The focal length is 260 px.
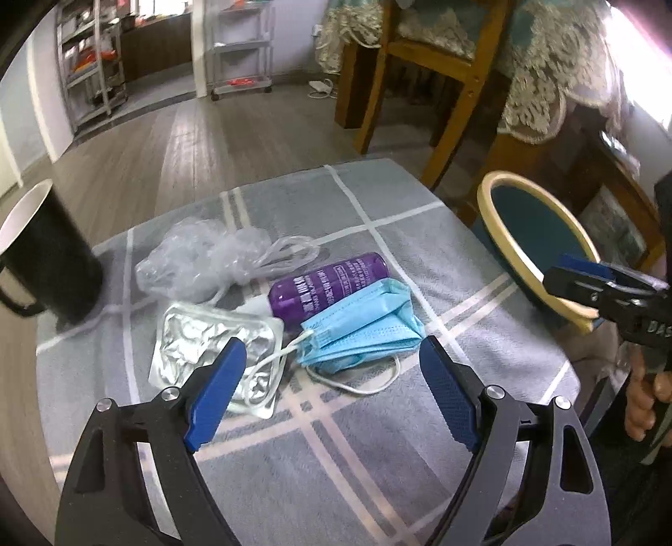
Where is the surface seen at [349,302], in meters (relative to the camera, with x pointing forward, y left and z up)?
(0.173, -0.011, -0.019)

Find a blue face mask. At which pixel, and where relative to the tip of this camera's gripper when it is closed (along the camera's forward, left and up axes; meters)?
(360, 331), offset (0.035, -0.018, -0.002)

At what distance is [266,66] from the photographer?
1081 mm

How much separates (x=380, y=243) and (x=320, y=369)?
0.13 meters

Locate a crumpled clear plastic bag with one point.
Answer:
(201,261)

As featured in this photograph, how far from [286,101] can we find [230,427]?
1.32 meters

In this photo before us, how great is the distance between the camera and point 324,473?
0.418 ft

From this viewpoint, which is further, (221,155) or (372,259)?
(221,155)

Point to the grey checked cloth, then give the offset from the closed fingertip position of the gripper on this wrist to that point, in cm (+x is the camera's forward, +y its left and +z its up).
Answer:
[378,440], offset (1.3, -3.0, -7.4)

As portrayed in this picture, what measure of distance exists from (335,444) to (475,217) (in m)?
0.54

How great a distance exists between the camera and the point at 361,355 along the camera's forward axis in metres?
0.16

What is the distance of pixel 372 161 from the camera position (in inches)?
12.74

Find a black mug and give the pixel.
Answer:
(45, 261)

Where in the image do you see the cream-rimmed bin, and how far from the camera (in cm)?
(500, 228), 22.9 cm

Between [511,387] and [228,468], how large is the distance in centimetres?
22.5

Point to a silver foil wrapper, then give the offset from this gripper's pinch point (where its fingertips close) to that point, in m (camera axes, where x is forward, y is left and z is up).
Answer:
(209, 348), offset (0.016, 0.078, -0.012)

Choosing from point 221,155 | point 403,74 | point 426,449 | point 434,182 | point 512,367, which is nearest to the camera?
point 426,449

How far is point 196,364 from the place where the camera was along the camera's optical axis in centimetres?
14.2

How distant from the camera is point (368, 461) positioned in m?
0.13

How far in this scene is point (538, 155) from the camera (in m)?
0.33

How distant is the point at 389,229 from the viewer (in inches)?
9.92

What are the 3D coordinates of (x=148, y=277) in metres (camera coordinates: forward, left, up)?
(0.146, 0.129, -0.002)

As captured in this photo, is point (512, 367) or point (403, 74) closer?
point (512, 367)
